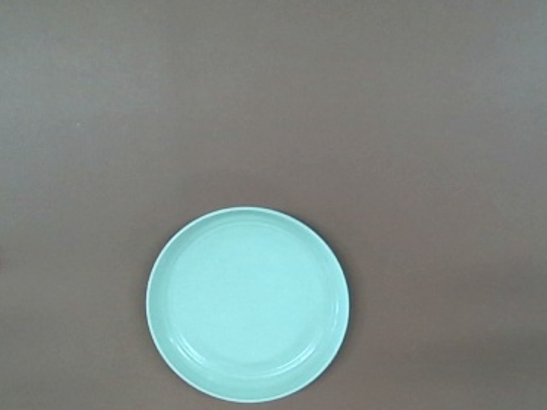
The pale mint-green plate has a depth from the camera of fifty-eight centimetres.
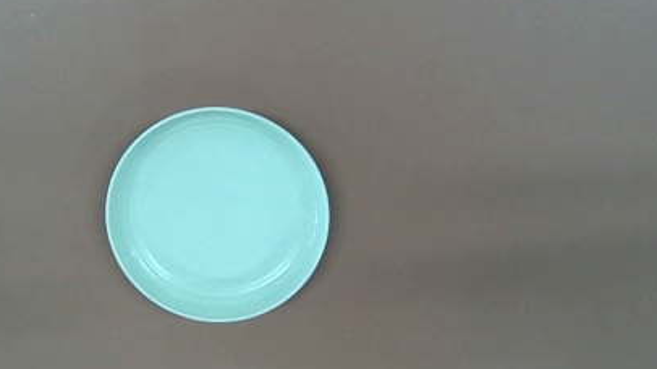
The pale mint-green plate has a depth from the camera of fifty-seven centimetres.
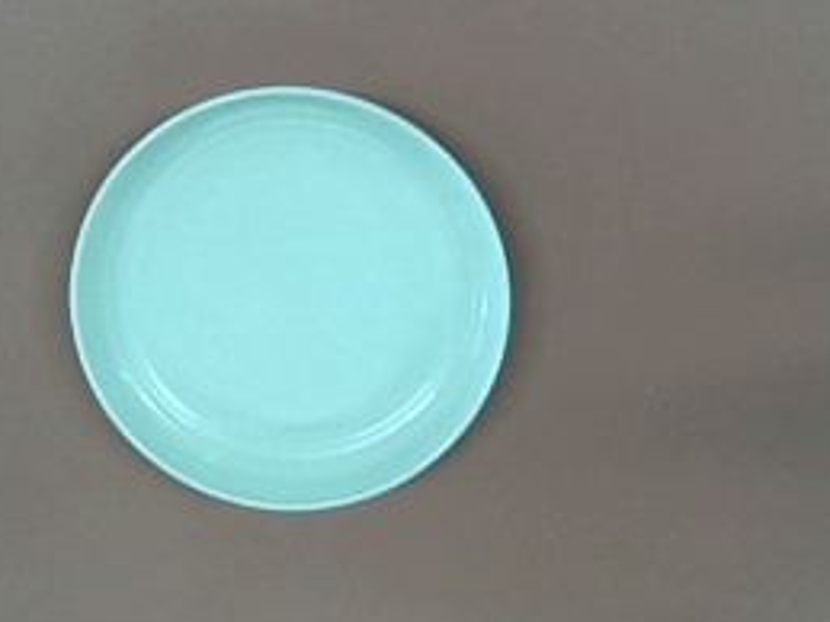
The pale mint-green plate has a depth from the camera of fifty-eight centimetres.
